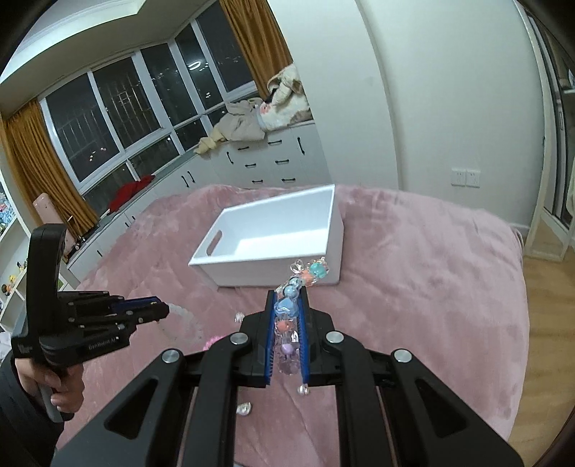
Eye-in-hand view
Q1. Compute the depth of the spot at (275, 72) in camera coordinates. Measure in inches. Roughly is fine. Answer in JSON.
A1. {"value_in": 59}

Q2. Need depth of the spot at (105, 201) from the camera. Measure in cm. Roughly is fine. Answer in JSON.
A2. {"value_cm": 174}

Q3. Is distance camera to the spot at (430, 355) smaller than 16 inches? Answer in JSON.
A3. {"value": true}

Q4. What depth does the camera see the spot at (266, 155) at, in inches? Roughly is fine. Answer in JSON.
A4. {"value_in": 67}

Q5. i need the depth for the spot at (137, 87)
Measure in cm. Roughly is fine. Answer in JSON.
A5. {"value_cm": 176}

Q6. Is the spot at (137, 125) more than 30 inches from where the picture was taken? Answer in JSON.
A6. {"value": true}

